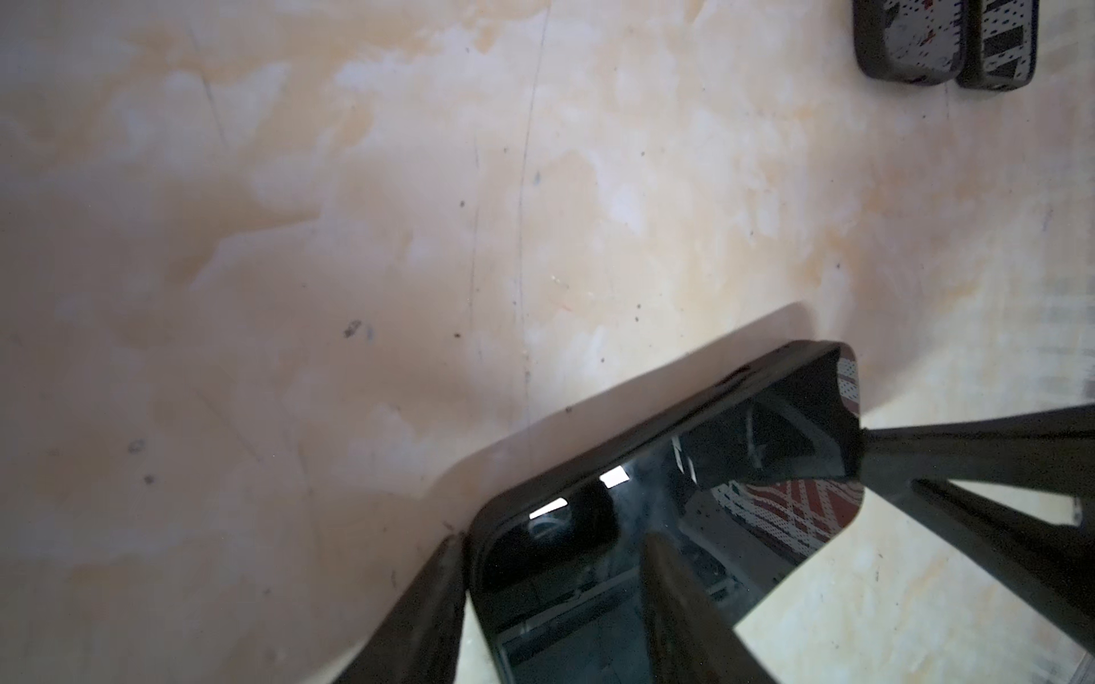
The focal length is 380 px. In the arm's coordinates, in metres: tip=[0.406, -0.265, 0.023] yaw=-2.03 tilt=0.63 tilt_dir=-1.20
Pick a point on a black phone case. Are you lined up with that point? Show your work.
Black phone case: at (1001, 27)
Spot straight below the gripper: (545, 553)
Offset right in the picture ≈ 0.253 m
Offset up in the picture ≈ 0.197 m
Picture right, in the arm's axes = (cos(yaw), sin(yaw)) = (cos(-2.03), sin(-2.03)) = (-0.443, -0.896)
Picture up, in the arm's axes = (-sin(yaw), cos(yaw)) = (0.896, -0.443)
Move = offset right · picture right + offset up · picture up = 0.253 · (-0.443, -0.896) + 0.197 · (0.896, -0.443) = (0.064, -0.314) m
Goal = tip + move = (0.406, -0.265) + (0.064, -0.314) = (0.470, -0.579) m
Distance to move = √(0.064² + (-0.314)²) = 0.320 m
Lined up (within 0.02 m)? 0.320 ≥ 0.02, so no
